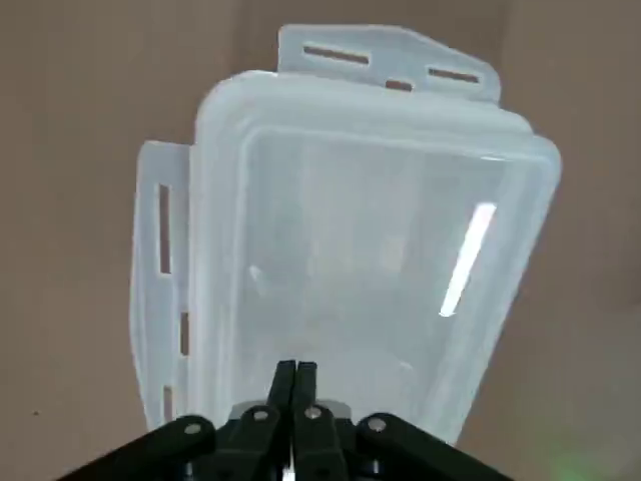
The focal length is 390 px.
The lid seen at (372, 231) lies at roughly 25.9 cm from the camera.
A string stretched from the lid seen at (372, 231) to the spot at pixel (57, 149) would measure 22.6 cm.
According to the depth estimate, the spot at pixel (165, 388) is 35.1 cm from the camera.
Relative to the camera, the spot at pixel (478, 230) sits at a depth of 24.8 cm.
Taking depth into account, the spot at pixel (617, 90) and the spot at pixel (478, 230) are 15.3 cm apart.
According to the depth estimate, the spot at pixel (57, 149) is 26.9 cm from the camera.
